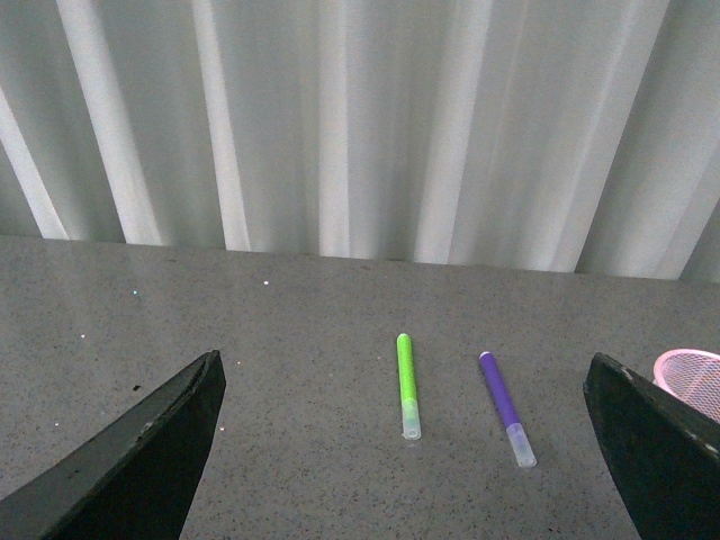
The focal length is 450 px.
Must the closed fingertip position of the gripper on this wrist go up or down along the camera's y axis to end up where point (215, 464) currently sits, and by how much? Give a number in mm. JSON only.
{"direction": "down", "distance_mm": 138}

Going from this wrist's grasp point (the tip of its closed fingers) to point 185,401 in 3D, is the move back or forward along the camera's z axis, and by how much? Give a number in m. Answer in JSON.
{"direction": "back", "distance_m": 0.021}

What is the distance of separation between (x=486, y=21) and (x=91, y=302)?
581 millimetres

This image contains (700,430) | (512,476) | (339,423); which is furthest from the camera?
(339,423)

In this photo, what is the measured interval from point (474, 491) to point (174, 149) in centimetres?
58.1

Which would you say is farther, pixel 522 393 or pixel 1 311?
pixel 1 311

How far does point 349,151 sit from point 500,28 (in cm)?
22.2

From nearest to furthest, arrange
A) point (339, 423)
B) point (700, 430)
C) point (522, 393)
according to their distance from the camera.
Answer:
1. point (700, 430)
2. point (339, 423)
3. point (522, 393)

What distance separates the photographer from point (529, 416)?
1.430 ft

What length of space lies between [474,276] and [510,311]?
0.296 feet

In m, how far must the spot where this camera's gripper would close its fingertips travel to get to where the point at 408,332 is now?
0.44

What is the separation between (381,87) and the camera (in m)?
0.56

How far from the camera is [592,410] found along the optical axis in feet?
0.32

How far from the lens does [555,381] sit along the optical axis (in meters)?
0.48

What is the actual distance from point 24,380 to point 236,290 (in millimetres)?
248

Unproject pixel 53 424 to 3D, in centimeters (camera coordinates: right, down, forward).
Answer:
(-28.1, 13.6, 40.8)

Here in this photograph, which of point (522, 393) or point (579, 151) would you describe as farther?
point (579, 151)

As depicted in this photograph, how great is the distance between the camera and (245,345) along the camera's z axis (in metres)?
0.51

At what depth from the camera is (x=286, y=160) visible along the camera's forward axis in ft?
2.10

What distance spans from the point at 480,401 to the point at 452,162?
304 mm

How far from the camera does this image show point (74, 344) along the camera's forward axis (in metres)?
0.50

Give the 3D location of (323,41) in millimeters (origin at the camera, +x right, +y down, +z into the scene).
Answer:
(-43, -275, 521)

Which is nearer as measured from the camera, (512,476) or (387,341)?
(512,476)

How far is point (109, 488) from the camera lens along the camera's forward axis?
0.06 meters

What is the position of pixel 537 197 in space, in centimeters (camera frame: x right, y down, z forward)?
(25.1, -11.2, 63.3)

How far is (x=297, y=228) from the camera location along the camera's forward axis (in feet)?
2.31

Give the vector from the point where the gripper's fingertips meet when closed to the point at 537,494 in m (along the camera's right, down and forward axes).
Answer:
(0.136, 0.157, 0.262)
